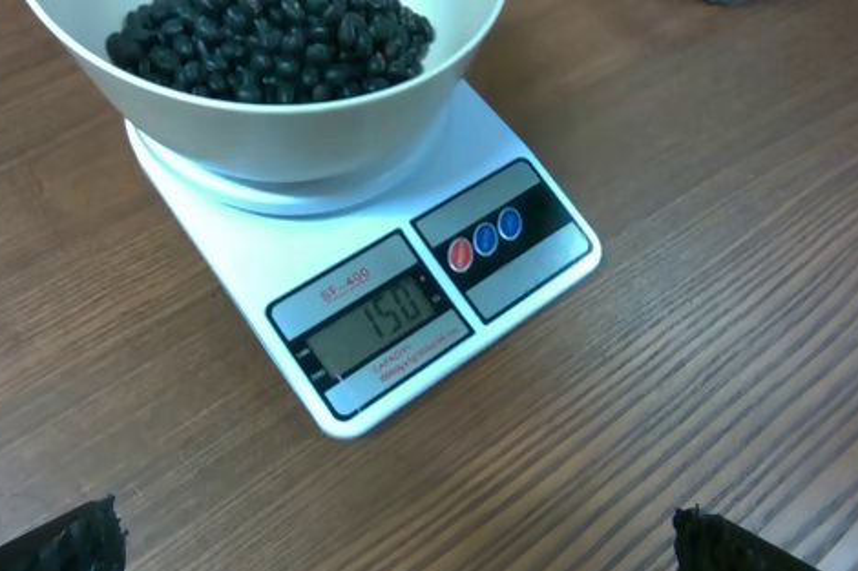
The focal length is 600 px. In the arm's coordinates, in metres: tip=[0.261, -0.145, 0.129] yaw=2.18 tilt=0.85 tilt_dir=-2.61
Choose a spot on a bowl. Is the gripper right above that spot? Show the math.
Bowl: at (258, 143)
Spot straight below the gripper: (374, 559)
Error right in the image ≈ -0.044 m
Error up in the image ≈ 0.119 m
Image right, in the arm's axes = (cos(yaw), sin(yaw)) = (cos(2.18), sin(2.18)) = (-0.572, 0.820)
Image up, in the arm's axes = (-sin(yaw), cos(yaw)) = (-0.820, -0.572)
Move = error right × image right + error up × image up = -0.044 × (-0.572, 0.820) + 0.119 × (-0.820, -0.572) = (-0.072, -0.104) m
Target = tip + move = (0.261, -0.145) + (-0.072, -0.104) = (0.189, -0.249) m
Distance to move = √((-0.072)² + (-0.104)²) = 0.126 m
Lined up (within 0.02 m)? 0.126 ≥ 0.02, so no
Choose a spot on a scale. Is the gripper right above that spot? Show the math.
Scale: at (384, 265)
Spot straight below the gripper: (374, 559)
Error right in the image ≈ 0.000 m
Error up in the image ≈ 0.115 m
Image right, in the arm's axes = (cos(yaw), sin(yaw)) = (cos(2.18), sin(2.18)) = (-0.572, 0.820)
Image up, in the arm's axes = (-sin(yaw), cos(yaw)) = (-0.820, -0.572)
Move = error right × image right + error up × image up = 0.000 × (-0.572, 0.820) + 0.115 × (-0.820, -0.572) = (-0.094, -0.066) m
Target = tip + move = (0.261, -0.145) + (-0.094, -0.066) = (0.167, -0.211) m
Distance to move = √((-0.094)² + (-0.066)²) = 0.115 m
Lined up (within 0.02 m)? 0.115 ≥ 0.02, so no
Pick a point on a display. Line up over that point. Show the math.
Display: at (397, 311)
Spot straight below the gripper: (374, 559)
Error right in the image ≈ 0.006 m
Error up in the image ≈ 0.096 m
Image right, in the arm's axes = (cos(yaw), sin(yaw)) = (cos(2.18), sin(2.18)) = (-0.572, 0.820)
Image up, in the arm's axes = (-sin(yaw), cos(yaw)) = (-0.820, -0.572)
Move = error right × image right + error up × image up = 0.006 × (-0.572, 0.820) + 0.096 × (-0.820, -0.572) = (-0.082, -0.050) m
Target = tip + move = (0.261, -0.145) + (-0.082, -0.050) = (0.179, -0.195) m
Distance to move = √((-0.082)² + (-0.050)²) = 0.096 m
Already lined up (within 0.02 m)? 0.096 ≥ 0.02, so no
